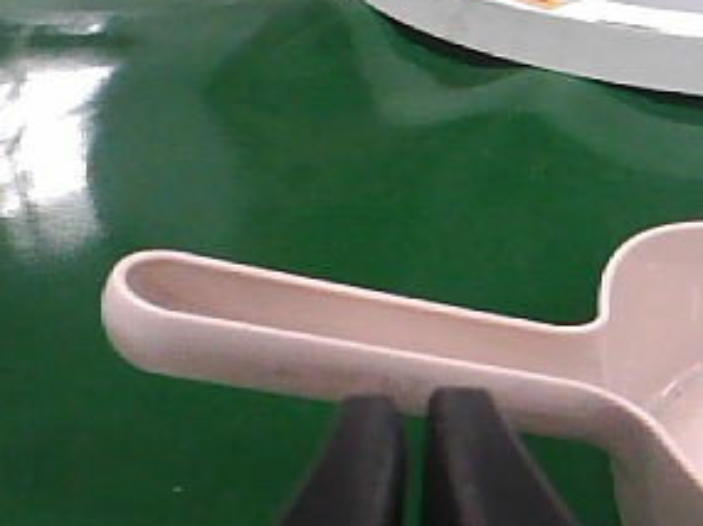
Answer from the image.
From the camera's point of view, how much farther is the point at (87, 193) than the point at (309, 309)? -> 23.5 cm
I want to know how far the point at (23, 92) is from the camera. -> 62.7 cm
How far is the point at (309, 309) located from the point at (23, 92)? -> 38.3 cm
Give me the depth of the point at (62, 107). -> 61.0 cm
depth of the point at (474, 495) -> 10.7 cm
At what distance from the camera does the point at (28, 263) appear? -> 47.3 cm
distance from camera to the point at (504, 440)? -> 12.3 cm
